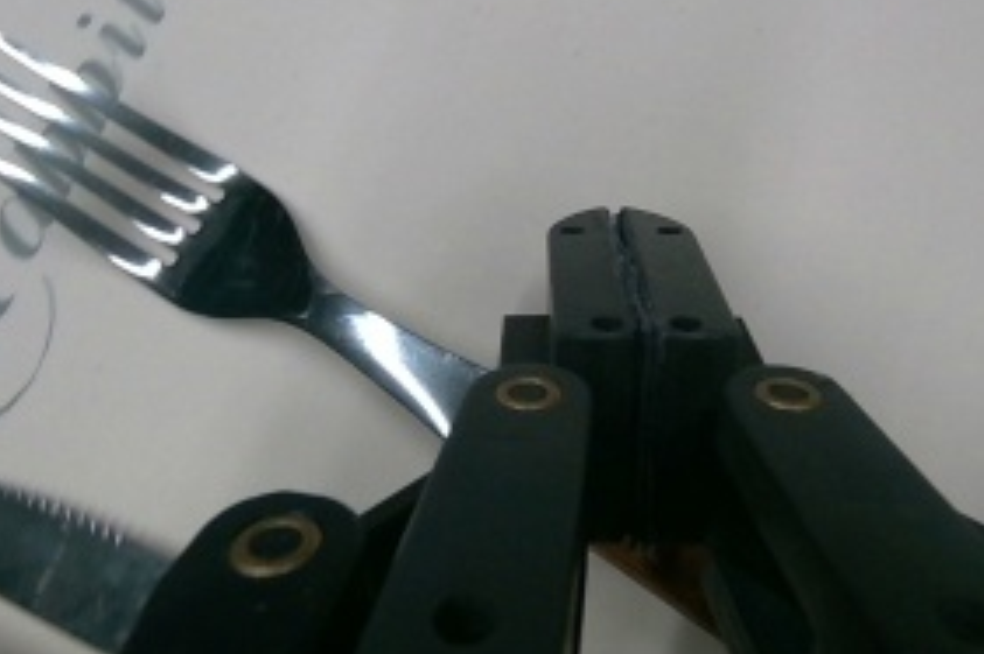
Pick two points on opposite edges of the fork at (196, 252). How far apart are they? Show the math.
Actual size ≈ 2.5 cm
Opposite edges: (165, 298), (251, 175)
Size in the image = √((251 − 165)² + (298 − 175)²) = 150 px
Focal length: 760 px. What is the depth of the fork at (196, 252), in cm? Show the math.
Distance = focal length × actual size ÷ size in the image = 760 × 2.5 ÷ 150 = 12.7 cm
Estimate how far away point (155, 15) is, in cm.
14.3
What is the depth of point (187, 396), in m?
0.119
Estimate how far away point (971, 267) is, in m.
0.106
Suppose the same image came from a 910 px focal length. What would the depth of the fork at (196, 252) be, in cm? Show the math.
Distance = focal length × actual size ÷ size in the image = 910 × 2.5 ÷ 150 = 15.2 cm
